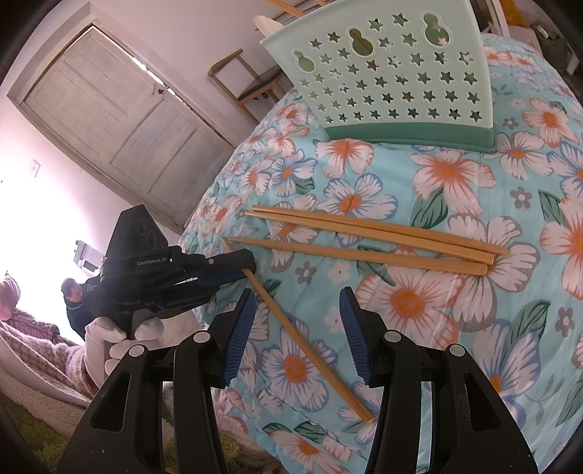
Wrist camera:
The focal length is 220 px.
Straight-line distance, the surface at x=394, y=76 to the surface at x=258, y=167: 19.6 cm.
The estimated depth of the surface at x=180, y=161 from the camera is 149.4 cm.
The distance between the lens and the surface at x=461, y=322 is 9.1 cm.
From the viewpoint of this photo, the surface at x=331, y=141 is 21.0 cm away.
Seen from the camera, the surface at x=258, y=167 lies at a depth of 27.3 cm.
The photo places the surface at x=259, y=335 at a depth of 16.6 cm.
In the real scene, the surface at x=352, y=71 and the surface at x=259, y=335 are separated by 22.4 cm, point to point.
Measured from the camera, the surface at x=352, y=71 is 13.7 cm away.
